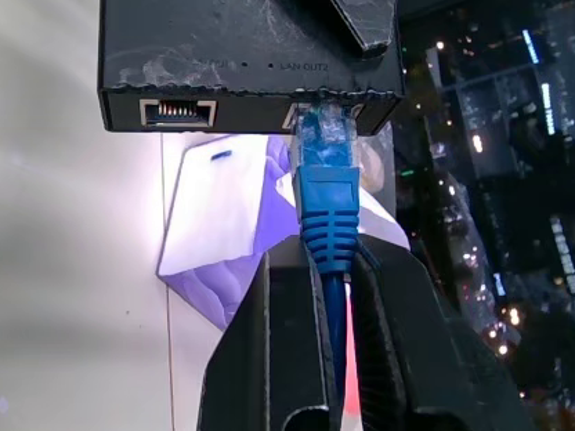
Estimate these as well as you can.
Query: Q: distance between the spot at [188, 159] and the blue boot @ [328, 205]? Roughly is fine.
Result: 27cm
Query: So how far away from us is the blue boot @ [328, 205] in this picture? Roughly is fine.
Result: 9cm
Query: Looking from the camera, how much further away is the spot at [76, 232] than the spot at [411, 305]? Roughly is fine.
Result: 19cm
